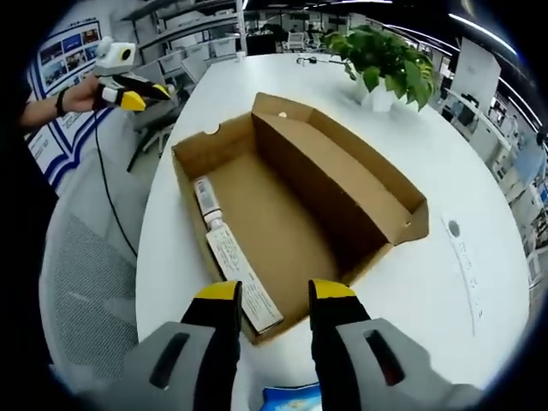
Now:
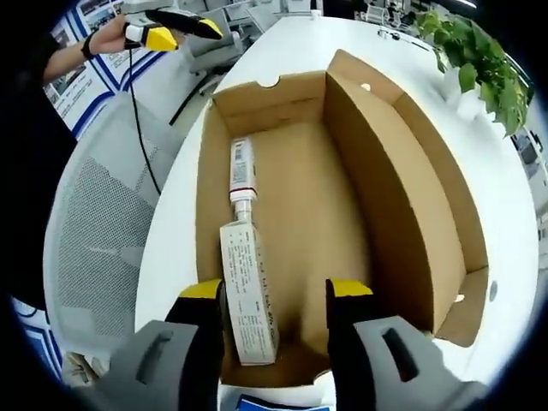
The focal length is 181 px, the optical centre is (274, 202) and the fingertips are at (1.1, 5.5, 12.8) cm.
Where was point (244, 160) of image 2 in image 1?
[207, 191]
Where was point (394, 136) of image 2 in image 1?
[315, 147]
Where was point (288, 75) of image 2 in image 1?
[226, 122]
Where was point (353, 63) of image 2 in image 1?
[270, 100]
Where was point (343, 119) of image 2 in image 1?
[273, 145]
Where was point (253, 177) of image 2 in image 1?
[217, 202]
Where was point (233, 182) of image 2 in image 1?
[204, 208]
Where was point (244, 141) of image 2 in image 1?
[203, 179]
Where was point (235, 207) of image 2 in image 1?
[210, 225]
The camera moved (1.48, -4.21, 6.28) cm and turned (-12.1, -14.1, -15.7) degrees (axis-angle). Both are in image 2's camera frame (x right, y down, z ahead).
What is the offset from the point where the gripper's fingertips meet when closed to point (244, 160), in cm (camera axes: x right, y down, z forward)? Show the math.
Match in image 1: (207, 191)
Lens distortion: too large to triangulate
Depth ≈ 20.6 cm
Right of the camera ≈ -3.5 cm
Down from the camera ≈ -5.0 cm
Offset = (right, down, depth) - fingertips = (-3.5, -5.0, 20.6) - (1.1, 5.5, 12.8) = (-4.6, -10.5, 7.8) cm
Between the fingers? no
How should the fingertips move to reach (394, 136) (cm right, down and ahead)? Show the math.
Match in image 1: (315, 147)
Lens distortion: too large to triangulate
Depth ≈ 14.6 cm
Right of the camera ≈ 12.2 cm
Down from the camera ≈ -6.8 cm
Offset = (right, down, depth) - fingertips = (12.2, -6.8, 14.6) - (1.1, 5.5, 12.8) = (11.1, -12.3, 1.8) cm
Between the fingers? no
